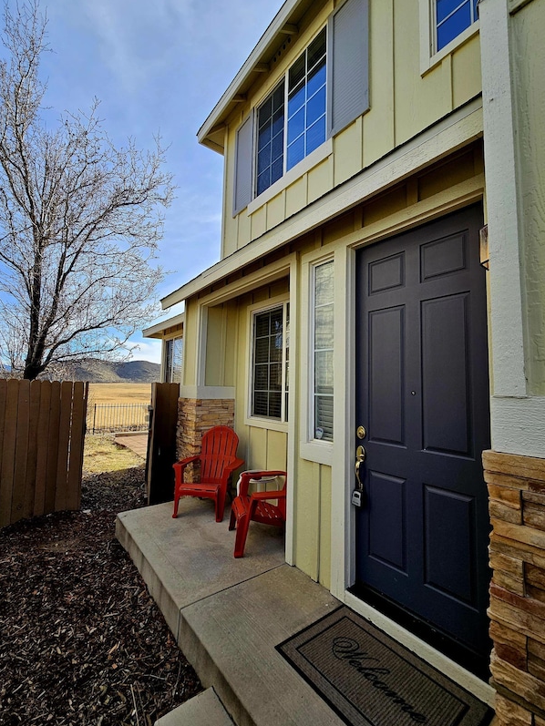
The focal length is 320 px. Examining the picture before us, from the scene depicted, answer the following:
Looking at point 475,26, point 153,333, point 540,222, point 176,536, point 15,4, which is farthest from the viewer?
point 153,333

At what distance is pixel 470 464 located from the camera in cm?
167

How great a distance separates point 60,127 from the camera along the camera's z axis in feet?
17.2

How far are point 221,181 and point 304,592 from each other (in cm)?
497

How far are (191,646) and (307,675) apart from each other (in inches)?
27.6

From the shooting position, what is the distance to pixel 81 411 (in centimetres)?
415

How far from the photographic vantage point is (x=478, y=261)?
1.69 m

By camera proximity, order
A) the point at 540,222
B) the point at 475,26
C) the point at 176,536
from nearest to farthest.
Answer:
the point at 540,222
the point at 475,26
the point at 176,536

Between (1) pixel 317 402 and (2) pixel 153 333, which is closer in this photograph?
(1) pixel 317 402

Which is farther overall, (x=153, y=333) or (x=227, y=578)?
(x=153, y=333)

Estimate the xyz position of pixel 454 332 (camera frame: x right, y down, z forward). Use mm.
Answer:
(1009, -167, 1775)

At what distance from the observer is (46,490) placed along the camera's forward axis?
384cm

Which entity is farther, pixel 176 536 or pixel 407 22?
pixel 176 536

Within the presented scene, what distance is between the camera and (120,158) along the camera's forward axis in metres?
5.79

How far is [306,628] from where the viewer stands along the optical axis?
188cm

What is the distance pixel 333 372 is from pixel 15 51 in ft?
22.9

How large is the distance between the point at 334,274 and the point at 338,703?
242cm

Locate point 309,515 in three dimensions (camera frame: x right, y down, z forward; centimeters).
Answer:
(28, 118, 245)

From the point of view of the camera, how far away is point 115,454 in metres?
7.50

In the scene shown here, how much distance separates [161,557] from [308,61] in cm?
475

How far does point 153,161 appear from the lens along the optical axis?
6.09 meters

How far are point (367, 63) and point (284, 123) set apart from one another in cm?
112

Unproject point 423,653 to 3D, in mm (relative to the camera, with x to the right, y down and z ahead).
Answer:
(794, 1533, 1682)
